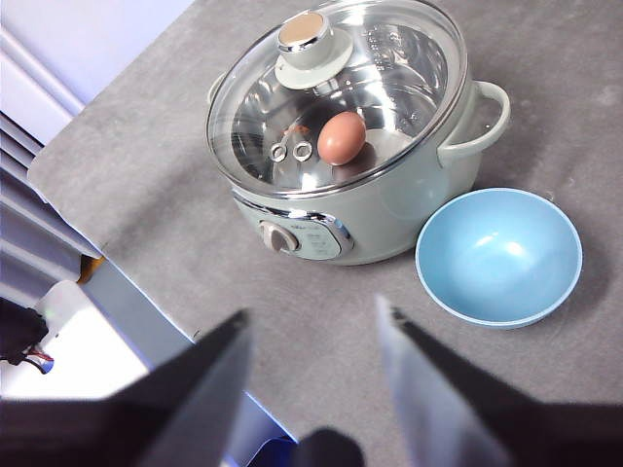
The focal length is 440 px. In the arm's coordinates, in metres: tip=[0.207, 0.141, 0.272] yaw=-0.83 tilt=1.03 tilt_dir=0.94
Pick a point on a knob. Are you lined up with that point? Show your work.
Knob: pixel (277, 238)
Where the gripper would land if it went straight down: (419, 459)
Error right in the image ≈ -0.091 m
Error up in the image ≈ 0.160 m
Image right, in the arm's axes = (cos(yaw), sin(yaw)) = (cos(-0.83), sin(-0.83)) = (0.675, -0.738)
Image up, in the arm's axes = (-sin(yaw), cos(yaw)) = (0.738, 0.675)
Move = error right * image right + error up * image up = -0.091 * (0.675, -0.738) + 0.160 * (0.738, 0.675) = (0.057, 0.175) m
Goal = tip + move = (0.207, 0.141) + (0.057, 0.175) = (0.264, 0.316) m
Length of the move = sqrt(0.057^2 + 0.175^2) = 0.184 m
Lined up (within 0.02 m)? 0.184 >= 0.02, so no
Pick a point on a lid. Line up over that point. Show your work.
Lid: pixel (385, 60)
Where the gripper would land if it went straight down: (419, 459)
Error right in the image ≈ 0.022 m (measured in the arm's xy plane; from this camera angle, the point appears left of the landing spot)
Error up in the image ≈ 0.338 m
Image right, in the arm's axes = (cos(yaw), sin(yaw)) = (cos(-0.83), sin(-0.83)) = (0.675, -0.738)
Image up, in the arm's axes = (-sin(yaw), cos(yaw)) = (0.738, 0.675)
Move = error right * image right + error up * image up = 0.022 * (0.675, -0.738) + 0.338 * (0.738, 0.675) = (0.264, 0.212) m
Goal = tip + move = (0.207, 0.141) + (0.264, 0.212) = (0.471, 0.353) m
Length of the move = sqrt(0.264^2 + 0.212^2) = 0.339 m
Lined up already (within 0.02 m)? 0.339 >= 0.02, so no
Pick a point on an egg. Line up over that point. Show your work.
Egg: pixel (343, 133)
Where the gripper would land if it went straight down: (419, 459)
Error right in the image ≈ -0.028 m
Error up in the image ≈ 0.267 m
Image right, in the arm's axes = (cos(yaw), sin(yaw)) = (cos(-0.83), sin(-0.83)) = (0.675, -0.738)
Image up, in the arm's axes = (-sin(yaw), cos(yaw)) = (0.738, 0.675)
Move = error right * image right + error up * image up = -0.028 * (0.675, -0.738) + 0.267 * (0.738, 0.675) = (0.178, 0.201) m
Goal = tip + move = (0.207, 0.141) + (0.178, 0.201) = (0.385, 0.342) m
Length of the move = sqrt(0.178^2 + 0.201^2) = 0.268 m
Lined up already (within 0.02 m)? 0.268 >= 0.02, so no
